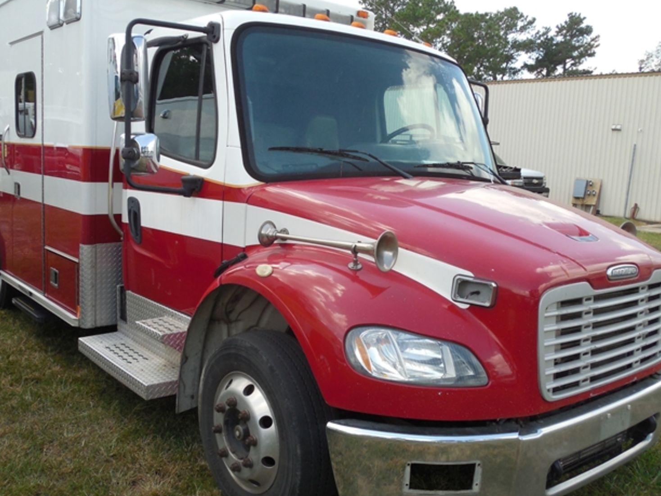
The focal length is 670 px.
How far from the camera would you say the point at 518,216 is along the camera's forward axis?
3046 mm

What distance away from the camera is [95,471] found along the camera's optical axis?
3508 mm

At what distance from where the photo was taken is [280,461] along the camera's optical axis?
2.80 m

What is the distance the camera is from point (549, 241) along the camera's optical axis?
279cm

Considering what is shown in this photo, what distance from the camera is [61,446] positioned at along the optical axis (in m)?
3.78

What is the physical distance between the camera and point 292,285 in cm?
275

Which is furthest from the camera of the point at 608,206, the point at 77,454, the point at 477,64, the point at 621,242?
the point at 477,64

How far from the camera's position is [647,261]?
119 inches

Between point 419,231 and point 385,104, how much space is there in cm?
129

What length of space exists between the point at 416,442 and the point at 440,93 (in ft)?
7.86

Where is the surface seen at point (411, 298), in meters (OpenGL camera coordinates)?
(0.31, -0.19, -2.59)

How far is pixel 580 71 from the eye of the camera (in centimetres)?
5772

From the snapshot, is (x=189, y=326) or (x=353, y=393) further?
(x=189, y=326)

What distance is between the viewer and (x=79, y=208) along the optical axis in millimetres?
4441

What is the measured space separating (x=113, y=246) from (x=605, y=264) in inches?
124

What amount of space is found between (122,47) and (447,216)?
6.45 feet

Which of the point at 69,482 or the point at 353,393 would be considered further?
the point at 69,482

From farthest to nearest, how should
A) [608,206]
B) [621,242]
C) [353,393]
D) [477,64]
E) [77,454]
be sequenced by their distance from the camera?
1. [477,64]
2. [608,206]
3. [77,454]
4. [621,242]
5. [353,393]

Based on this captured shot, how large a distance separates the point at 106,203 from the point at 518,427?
121 inches

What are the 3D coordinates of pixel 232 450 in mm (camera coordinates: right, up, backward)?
(-457, -935, -3096)

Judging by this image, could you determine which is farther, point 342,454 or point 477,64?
point 477,64

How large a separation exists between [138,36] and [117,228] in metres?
1.52

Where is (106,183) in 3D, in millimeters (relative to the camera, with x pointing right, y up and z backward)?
(-1506, 434, -4407)
